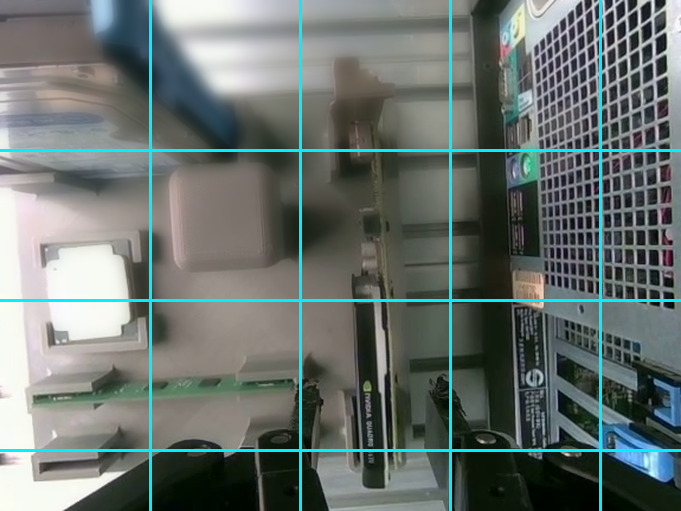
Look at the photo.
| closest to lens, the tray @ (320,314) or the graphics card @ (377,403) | the graphics card |
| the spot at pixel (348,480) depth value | 275 millimetres |
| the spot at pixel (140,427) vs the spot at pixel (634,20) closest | the spot at pixel (634,20) |
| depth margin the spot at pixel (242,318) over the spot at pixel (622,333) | 111 millimetres |
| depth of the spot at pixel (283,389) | 242 millimetres |
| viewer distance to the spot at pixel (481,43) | 253 millimetres |
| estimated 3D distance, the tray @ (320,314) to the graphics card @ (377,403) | 84 millimetres |
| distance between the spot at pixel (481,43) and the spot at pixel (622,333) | 174 millimetres |
